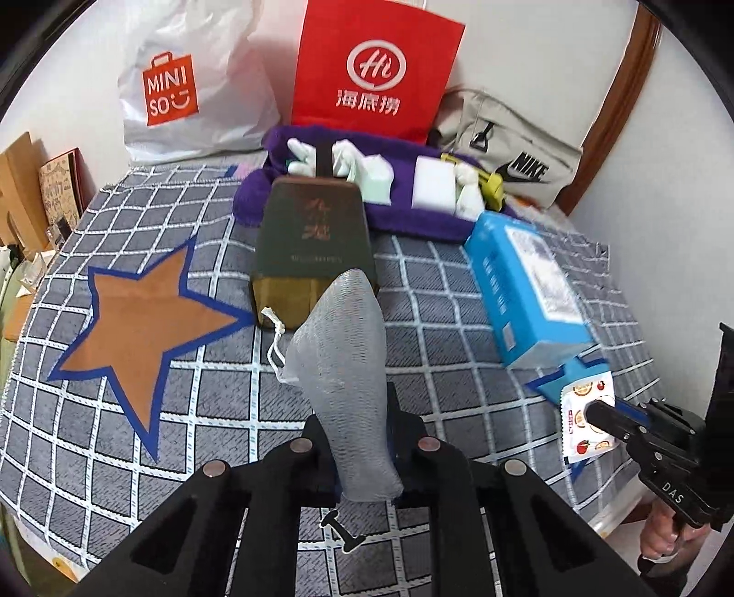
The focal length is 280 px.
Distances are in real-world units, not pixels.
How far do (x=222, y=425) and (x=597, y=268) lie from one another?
2.075ft

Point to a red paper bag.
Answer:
[374,74]

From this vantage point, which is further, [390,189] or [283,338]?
[390,189]

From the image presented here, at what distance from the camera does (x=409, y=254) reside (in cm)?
28.2

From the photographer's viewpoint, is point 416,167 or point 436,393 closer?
point 436,393

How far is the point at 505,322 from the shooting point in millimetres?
232

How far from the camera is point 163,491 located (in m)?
0.119

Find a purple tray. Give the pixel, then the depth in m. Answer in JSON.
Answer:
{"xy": [404, 220], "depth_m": 0.274}

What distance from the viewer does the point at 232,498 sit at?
61 mm

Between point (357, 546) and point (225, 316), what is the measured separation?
18.6cm

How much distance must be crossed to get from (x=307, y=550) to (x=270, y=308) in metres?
0.156

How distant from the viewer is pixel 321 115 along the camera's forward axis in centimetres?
35.1

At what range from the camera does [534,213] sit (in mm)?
453

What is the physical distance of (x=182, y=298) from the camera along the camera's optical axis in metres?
0.196

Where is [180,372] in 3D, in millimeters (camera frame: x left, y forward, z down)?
(129, 167, 37)

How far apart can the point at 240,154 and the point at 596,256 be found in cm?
69.4

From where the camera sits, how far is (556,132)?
375 millimetres

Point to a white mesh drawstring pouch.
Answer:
(342, 362)

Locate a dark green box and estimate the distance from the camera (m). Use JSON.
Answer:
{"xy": [314, 244], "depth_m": 0.174}

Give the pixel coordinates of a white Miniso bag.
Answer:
(178,91)

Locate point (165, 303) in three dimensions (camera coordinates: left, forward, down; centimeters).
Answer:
(16.1, 19.0, -1.3)

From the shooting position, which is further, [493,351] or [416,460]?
[493,351]
